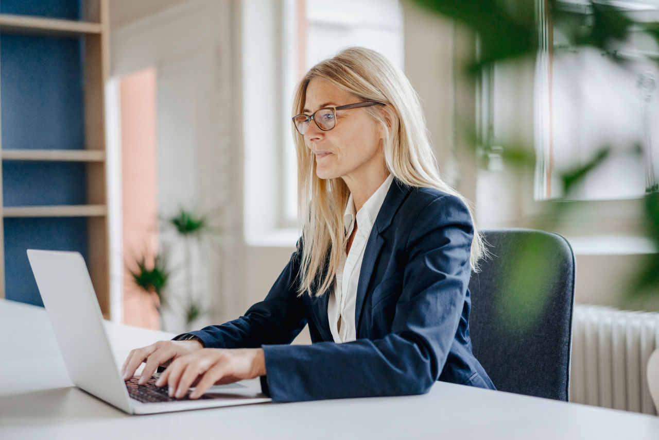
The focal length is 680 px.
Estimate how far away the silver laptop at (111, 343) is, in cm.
91.1
